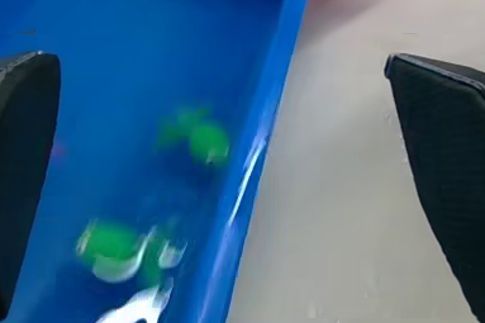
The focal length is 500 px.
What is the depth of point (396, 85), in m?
0.10
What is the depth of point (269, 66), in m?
0.19
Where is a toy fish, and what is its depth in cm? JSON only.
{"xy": [114, 250], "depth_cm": 17.5}
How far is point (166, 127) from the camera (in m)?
0.23
